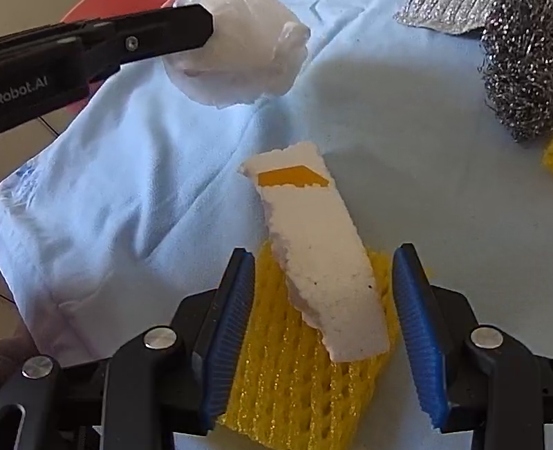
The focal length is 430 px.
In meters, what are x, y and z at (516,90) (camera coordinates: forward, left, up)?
(0.135, -0.090, 0.048)

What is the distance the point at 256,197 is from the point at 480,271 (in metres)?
0.102

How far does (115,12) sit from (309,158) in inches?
17.12

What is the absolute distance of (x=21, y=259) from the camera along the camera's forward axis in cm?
22.4

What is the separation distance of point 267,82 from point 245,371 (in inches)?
4.54

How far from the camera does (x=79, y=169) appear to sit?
25.8cm

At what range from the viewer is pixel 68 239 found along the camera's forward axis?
0.746 feet

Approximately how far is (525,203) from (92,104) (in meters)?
0.273

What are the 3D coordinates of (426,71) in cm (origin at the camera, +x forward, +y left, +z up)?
(19.0, -7.3, 7.4)

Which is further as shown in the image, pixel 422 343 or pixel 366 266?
pixel 366 266

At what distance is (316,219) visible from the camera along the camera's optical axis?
14.2 centimetres

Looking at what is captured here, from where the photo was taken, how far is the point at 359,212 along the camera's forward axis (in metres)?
0.171

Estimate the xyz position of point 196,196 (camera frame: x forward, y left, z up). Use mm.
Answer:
(209, 40, 13)

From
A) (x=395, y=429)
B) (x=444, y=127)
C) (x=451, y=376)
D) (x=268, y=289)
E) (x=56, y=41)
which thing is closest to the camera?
(x=451, y=376)

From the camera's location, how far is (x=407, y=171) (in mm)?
170

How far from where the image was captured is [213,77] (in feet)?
0.569

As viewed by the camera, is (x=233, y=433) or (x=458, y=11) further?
(x=458, y=11)

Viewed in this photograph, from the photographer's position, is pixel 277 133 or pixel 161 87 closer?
pixel 277 133

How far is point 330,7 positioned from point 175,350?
0.772 feet

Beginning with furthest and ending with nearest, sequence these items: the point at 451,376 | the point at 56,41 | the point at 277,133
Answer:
the point at 277,133
the point at 56,41
the point at 451,376

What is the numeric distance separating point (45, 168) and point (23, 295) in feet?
0.336

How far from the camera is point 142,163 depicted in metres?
0.236

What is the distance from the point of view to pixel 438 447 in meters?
0.117
